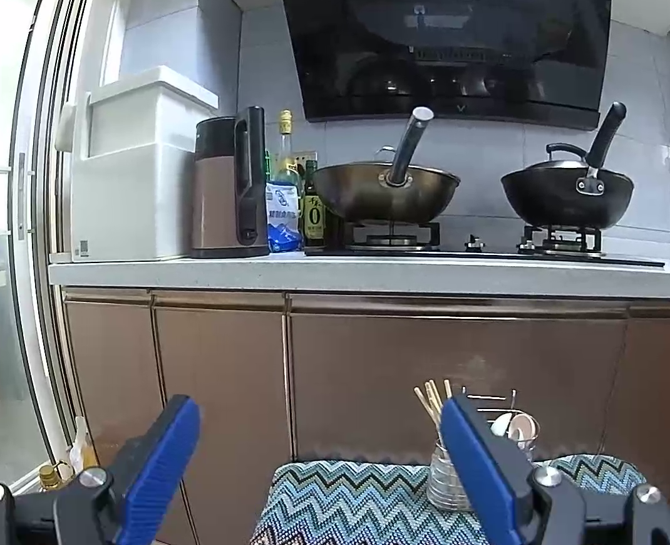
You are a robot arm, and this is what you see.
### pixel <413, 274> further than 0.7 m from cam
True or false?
false

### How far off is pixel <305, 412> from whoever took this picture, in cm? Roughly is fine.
61 cm.

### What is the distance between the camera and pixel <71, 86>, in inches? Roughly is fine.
It's roughly 33 in from the lens.

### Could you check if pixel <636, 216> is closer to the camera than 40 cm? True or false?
false

